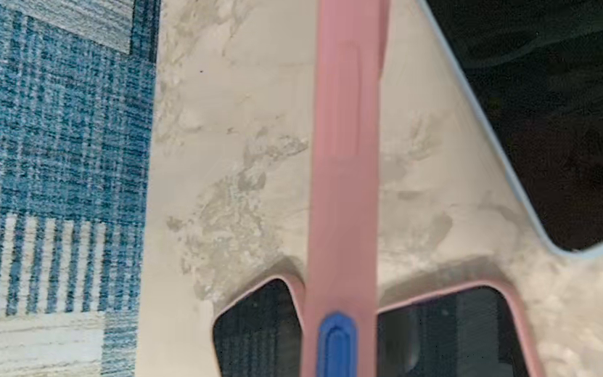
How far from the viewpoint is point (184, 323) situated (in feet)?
1.052

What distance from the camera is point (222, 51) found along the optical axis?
321 mm

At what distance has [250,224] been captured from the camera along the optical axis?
288 mm

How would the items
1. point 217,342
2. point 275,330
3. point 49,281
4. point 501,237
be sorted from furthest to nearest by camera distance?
point 49,281 > point 217,342 > point 275,330 > point 501,237

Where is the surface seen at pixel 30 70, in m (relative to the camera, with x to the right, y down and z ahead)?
(-0.208, -0.085, 0.401)

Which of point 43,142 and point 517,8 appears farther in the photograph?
point 43,142

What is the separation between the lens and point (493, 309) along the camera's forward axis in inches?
7.24

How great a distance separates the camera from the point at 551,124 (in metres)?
0.182

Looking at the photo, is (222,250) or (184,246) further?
(184,246)

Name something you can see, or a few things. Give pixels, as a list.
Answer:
- pink phone (348, 83)

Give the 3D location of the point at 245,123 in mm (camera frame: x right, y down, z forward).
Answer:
(-32, -36, 300)

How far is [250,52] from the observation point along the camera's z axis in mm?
304

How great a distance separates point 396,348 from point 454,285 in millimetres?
36

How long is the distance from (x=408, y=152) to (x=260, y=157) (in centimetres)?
9.7

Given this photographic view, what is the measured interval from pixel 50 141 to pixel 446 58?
1.072 ft

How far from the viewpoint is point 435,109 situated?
0.712 feet

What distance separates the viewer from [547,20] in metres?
0.188

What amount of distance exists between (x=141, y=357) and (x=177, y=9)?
0.231 metres
